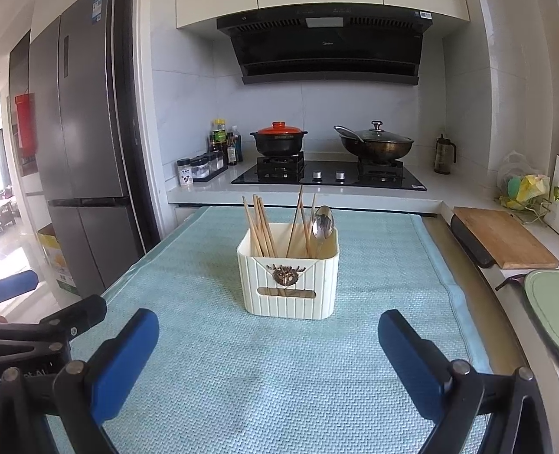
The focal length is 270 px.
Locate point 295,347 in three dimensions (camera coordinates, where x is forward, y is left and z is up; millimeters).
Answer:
(384, -27, -186)

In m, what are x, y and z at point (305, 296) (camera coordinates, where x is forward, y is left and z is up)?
(0.425, -0.042, -0.113)

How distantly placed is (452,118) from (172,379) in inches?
57.66

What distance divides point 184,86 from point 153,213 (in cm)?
59.3

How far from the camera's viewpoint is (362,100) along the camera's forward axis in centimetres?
122.1

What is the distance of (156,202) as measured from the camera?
962 millimetres

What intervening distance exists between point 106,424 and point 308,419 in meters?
0.281

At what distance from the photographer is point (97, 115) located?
2.817 ft

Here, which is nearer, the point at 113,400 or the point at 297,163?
the point at 113,400

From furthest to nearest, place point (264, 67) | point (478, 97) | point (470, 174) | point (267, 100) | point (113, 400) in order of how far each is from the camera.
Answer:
point (267, 100) > point (264, 67) > point (470, 174) > point (478, 97) > point (113, 400)

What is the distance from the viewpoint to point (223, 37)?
3.797 ft

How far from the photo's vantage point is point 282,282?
1.361 ft

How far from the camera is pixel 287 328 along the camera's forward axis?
425mm

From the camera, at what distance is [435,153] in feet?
3.814

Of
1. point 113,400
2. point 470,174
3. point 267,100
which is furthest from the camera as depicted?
point 267,100

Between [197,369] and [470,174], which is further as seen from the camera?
[470,174]

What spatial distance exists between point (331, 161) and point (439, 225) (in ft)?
2.383

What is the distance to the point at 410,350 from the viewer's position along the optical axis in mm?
85

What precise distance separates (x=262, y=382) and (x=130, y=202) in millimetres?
959

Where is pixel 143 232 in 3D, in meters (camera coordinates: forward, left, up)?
(1.036, 0.581, -0.023)

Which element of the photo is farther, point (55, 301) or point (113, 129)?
point (55, 301)

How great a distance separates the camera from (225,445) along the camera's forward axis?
23.4cm

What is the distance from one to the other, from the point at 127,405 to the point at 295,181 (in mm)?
905
